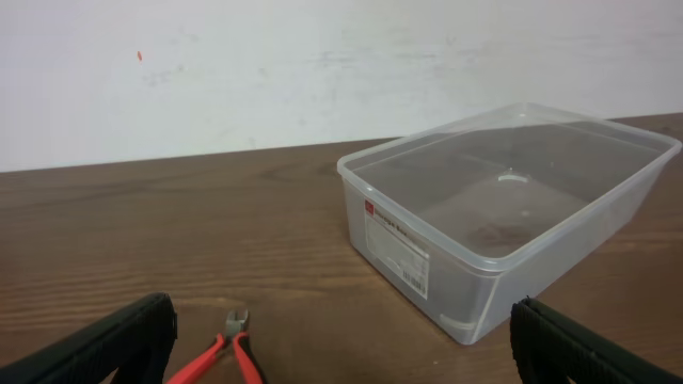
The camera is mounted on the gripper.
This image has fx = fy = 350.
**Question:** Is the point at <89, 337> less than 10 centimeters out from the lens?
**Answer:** yep

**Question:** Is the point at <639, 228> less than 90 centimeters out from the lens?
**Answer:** yep

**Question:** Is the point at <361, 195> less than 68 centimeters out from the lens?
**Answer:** yep

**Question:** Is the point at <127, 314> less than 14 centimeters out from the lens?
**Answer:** yep

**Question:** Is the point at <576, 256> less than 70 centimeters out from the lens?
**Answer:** yep

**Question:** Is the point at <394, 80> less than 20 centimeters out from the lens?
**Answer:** nope

